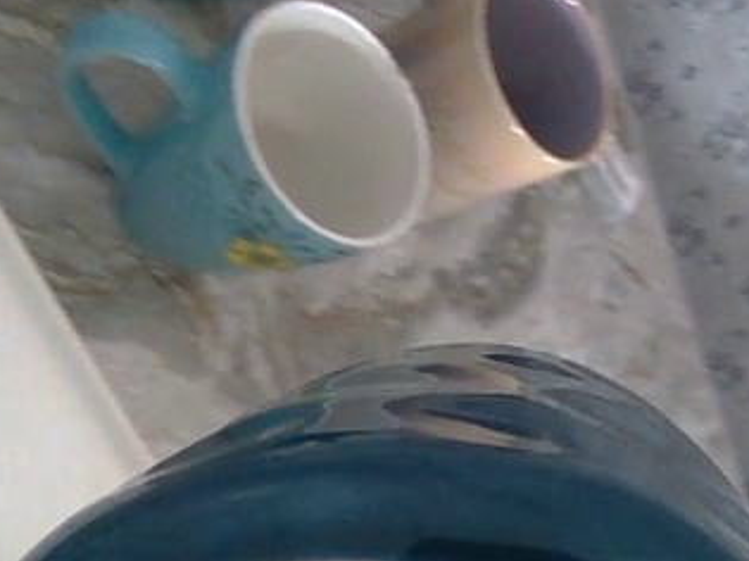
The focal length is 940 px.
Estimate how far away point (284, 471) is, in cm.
6.4
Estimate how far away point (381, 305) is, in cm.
45.8
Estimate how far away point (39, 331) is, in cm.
33.1
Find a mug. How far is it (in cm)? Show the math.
Pixel: (298, 153)
Opposite edges: (101, 146), (424, 125)
Size in pixels = √((424 − 101)² + (146 − 125)²) = 324 px
Actual size ≈ 11.5 cm
Depth = focal length × actual size / size in pixels = 940 × 11.5 / 324 = 33.4 cm
